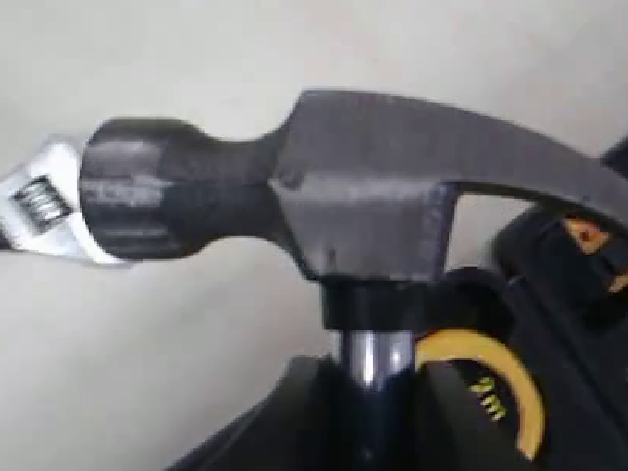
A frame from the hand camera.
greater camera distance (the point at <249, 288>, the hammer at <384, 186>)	point at <249, 288>
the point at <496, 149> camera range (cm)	10.2
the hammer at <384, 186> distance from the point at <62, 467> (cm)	21.3
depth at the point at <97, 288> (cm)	27.3
